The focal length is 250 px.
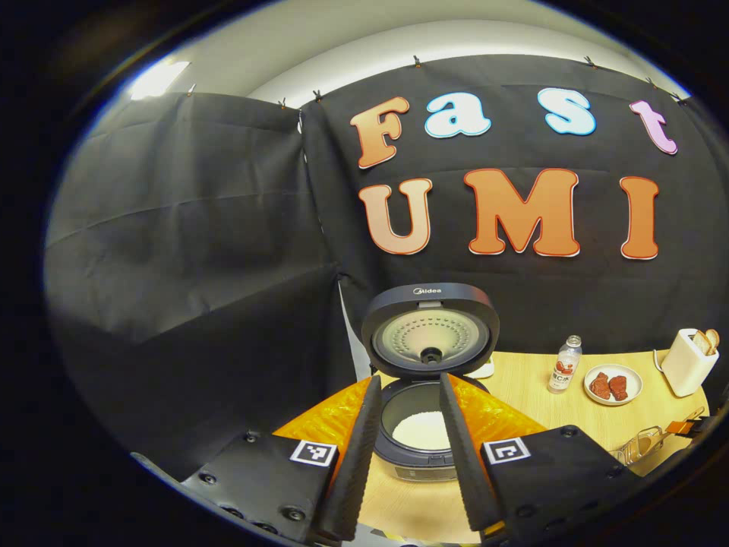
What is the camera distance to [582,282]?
0.497 meters

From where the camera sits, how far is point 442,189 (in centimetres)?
74.3

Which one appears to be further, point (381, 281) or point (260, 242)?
point (381, 281)

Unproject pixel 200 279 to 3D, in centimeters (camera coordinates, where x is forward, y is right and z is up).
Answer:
(66.3, -54.3, -1.7)

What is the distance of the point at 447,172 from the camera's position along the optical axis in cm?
71.5

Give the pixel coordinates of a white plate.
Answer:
(613, 384)

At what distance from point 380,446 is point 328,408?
1.030ft

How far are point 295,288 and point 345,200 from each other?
514mm

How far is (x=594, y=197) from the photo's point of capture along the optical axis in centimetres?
41.5

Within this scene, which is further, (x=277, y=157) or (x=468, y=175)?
(x=277, y=157)

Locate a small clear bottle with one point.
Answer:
(564, 365)

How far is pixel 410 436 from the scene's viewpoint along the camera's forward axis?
0.395m

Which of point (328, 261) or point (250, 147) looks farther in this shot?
point (328, 261)

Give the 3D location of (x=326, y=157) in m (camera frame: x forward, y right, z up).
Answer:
(1.068, -0.212, 0.644)

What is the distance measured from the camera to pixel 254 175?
86.4 centimetres

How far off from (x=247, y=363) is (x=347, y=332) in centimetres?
65.6

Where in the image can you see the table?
(585, 426)

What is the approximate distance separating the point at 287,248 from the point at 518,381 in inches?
39.83

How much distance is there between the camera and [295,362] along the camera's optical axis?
1039 millimetres

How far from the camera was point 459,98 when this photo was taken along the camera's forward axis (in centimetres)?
58.8

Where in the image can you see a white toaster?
(688, 362)
